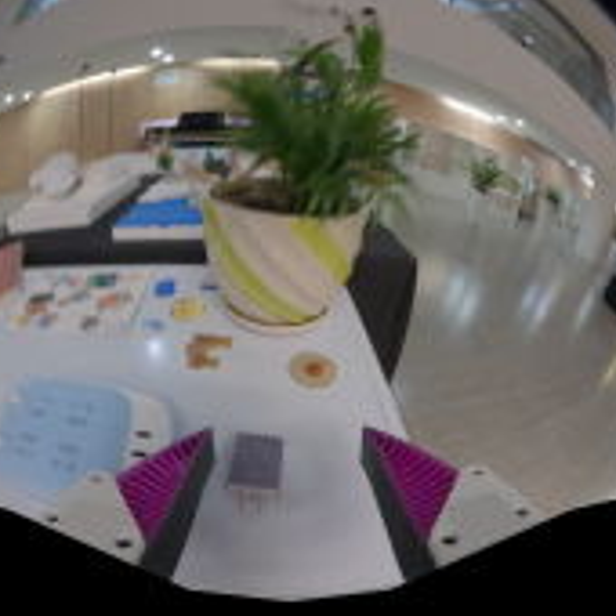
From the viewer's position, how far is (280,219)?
10.37 inches

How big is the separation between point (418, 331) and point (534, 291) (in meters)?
1.994

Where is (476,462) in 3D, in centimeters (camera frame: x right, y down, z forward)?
(74.2, 65.8, 110.9)

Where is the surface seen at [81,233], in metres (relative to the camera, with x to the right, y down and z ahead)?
(-0.546, -0.185, 0.609)

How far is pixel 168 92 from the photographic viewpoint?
405.5cm

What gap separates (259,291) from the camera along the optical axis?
1.022 feet

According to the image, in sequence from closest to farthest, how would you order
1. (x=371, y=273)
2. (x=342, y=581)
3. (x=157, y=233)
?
(x=342, y=581)
(x=157, y=233)
(x=371, y=273)

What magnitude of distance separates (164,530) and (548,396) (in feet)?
7.022

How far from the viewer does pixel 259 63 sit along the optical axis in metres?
3.903

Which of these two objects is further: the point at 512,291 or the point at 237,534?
the point at 512,291

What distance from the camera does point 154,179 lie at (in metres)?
1.081

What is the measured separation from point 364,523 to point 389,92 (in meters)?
5.622

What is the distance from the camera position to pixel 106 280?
0.415 meters

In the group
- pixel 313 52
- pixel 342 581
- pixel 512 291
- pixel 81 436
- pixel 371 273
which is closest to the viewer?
pixel 342 581

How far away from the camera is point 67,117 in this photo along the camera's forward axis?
143.88 inches

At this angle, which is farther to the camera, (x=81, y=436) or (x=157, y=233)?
(x=157, y=233)

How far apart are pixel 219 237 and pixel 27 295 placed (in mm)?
368

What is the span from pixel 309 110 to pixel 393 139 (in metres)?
0.081

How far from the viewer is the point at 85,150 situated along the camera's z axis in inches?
164.48

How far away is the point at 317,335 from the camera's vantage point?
15.17 inches

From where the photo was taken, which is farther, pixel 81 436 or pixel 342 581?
pixel 81 436

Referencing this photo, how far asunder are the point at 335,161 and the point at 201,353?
0.780 ft

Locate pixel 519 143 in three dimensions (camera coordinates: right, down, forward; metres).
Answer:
(4.476, -3.431, 4.739)
